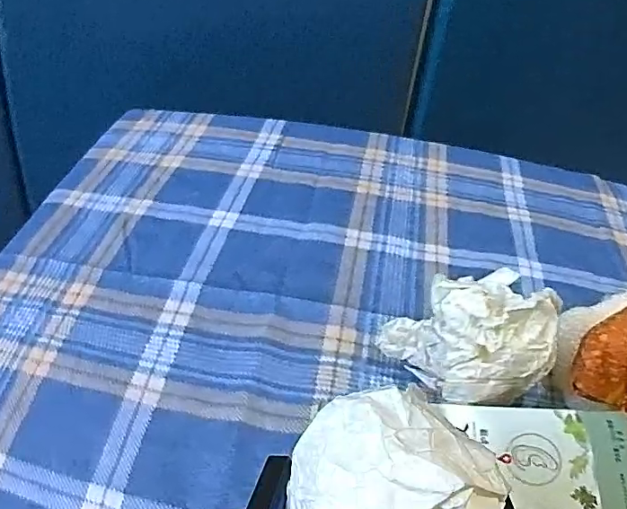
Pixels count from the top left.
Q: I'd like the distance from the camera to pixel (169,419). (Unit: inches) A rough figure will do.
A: About 7 inches from the camera.
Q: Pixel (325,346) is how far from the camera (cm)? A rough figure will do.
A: About 21 centimetres from the camera.
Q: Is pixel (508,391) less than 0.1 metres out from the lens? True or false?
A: false
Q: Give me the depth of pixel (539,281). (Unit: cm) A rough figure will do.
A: The camera is 25 centimetres from pixel (539,281).
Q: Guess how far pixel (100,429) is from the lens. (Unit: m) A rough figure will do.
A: It's about 0.18 metres away.
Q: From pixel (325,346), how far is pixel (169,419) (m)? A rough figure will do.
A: About 0.07 metres, straight-line.
